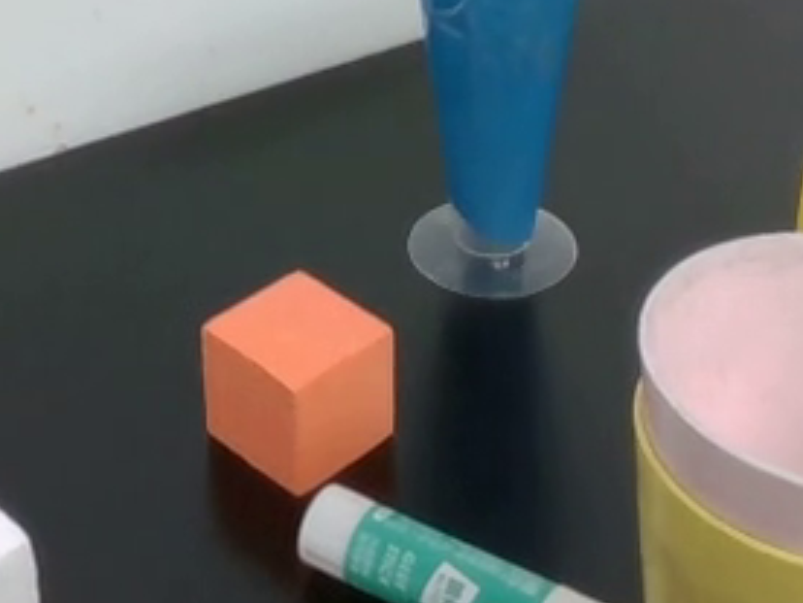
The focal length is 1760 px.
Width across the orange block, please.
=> 5.6 centimetres
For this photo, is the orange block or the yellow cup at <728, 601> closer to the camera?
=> The yellow cup
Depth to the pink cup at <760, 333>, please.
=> 36.9 centimetres
